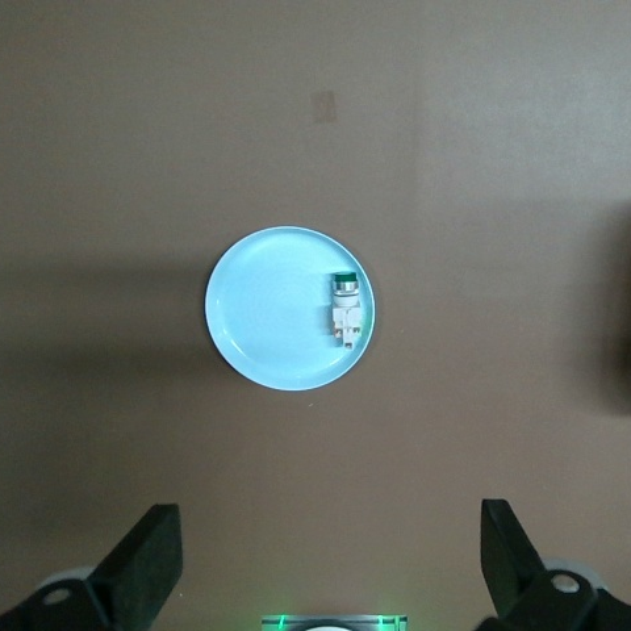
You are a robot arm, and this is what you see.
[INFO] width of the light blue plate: 185 millimeters
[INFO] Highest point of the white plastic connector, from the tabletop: 38 millimeters
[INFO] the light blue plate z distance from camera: 569 millimeters
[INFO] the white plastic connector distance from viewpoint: 543 millimeters
